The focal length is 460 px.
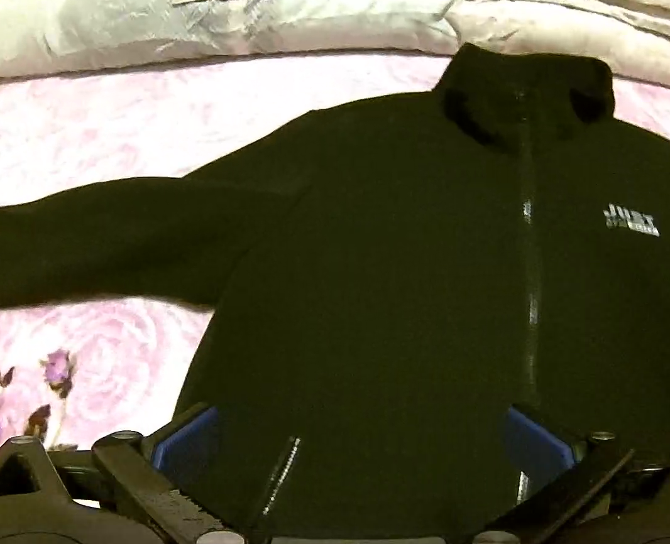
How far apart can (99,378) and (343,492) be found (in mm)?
259

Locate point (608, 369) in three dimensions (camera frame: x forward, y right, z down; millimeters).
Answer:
(297, 201, 70)

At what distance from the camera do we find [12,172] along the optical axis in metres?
0.588

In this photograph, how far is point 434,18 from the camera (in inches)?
19.99

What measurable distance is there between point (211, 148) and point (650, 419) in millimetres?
515

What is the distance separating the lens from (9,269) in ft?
1.386

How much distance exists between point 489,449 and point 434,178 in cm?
23.7

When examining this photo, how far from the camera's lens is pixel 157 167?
0.519 metres

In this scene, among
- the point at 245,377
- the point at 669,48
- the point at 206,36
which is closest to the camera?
the point at 245,377

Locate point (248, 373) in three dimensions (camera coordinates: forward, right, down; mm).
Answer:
(310, -59, 69)

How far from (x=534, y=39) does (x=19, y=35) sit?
0.823 metres

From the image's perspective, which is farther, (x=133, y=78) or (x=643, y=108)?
(x=133, y=78)

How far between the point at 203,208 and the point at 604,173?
380 millimetres

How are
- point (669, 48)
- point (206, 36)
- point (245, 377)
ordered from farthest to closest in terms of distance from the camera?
point (206, 36) → point (669, 48) → point (245, 377)

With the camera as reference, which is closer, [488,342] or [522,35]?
[488,342]

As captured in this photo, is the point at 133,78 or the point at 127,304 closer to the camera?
the point at 127,304

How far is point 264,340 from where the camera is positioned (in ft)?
1.060

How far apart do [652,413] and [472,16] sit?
47.7 cm

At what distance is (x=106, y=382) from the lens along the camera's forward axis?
0.384m

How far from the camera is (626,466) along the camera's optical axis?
0.240 ft

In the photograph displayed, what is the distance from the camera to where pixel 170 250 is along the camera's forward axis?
0.409 meters

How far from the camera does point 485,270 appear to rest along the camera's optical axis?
34.1 cm

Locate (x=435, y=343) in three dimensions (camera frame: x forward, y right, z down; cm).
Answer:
(30.9, 6.8, 4.8)
